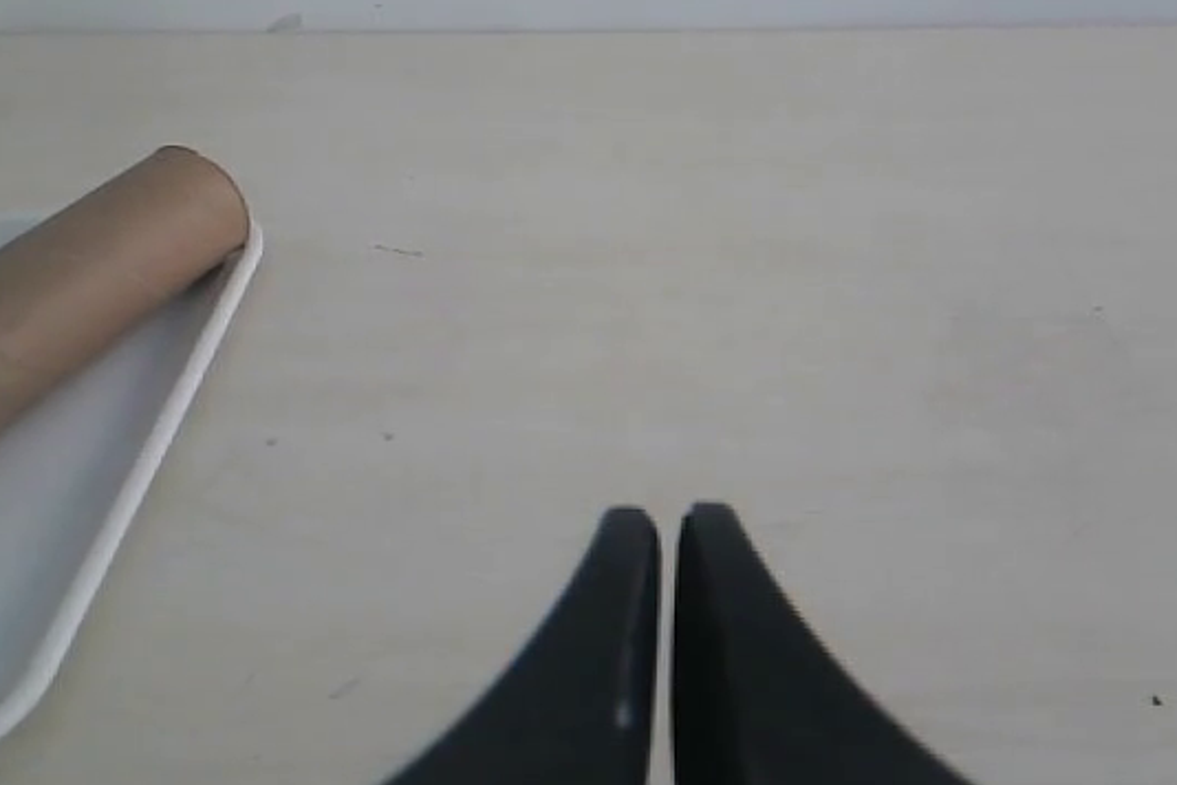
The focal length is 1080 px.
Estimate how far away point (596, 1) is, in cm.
65.8
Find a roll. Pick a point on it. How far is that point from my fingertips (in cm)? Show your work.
Where the fingertips would meet: pixel (672, 582), depth ≈ 12.0 cm
Roll: pixel (131, 245), depth ≈ 40.7 cm
Forward = object depth − fingertip depth = 40.7 − 12.0 = 28.7 cm
Right of the fingertips ≈ -20.2 cm
Down from the fingertips ≈ -5.0 cm
Straight-line distance = √(forward² + right² + down²) = √(28.7² + (-20.2)² + (-5.0)²) = 35.5 cm
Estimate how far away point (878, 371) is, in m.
0.405
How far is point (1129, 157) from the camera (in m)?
0.535
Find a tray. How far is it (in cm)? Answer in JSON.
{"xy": [67, 477], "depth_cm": 36.4}
